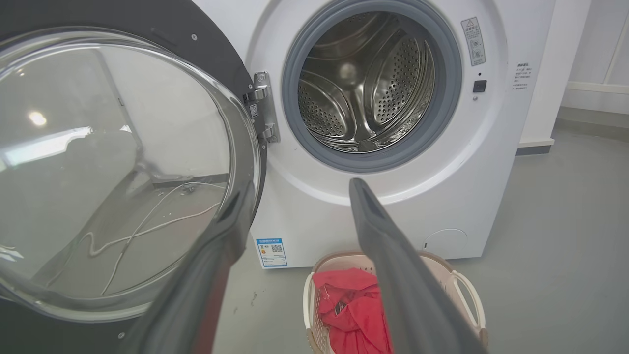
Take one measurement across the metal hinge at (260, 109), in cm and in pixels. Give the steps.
Physical span ≈ 13.0 cm
Edge pixels: (254, 74), (266, 142)
Span in the image = √((266 - 254)² + (142 - 74)²) = 69 px
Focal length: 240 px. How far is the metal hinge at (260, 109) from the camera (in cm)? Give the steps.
Depth = focal length × physical span / span in the image = 240 × 13.0 / 69 = 45.2 cm
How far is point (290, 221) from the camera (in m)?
0.59
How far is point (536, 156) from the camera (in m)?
1.07
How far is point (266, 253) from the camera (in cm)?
65.4
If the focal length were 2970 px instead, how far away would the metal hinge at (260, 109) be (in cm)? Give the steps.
Depth = focal length × physical span / span in the image = 2970 × 13.0 / 69 = 559.6 cm
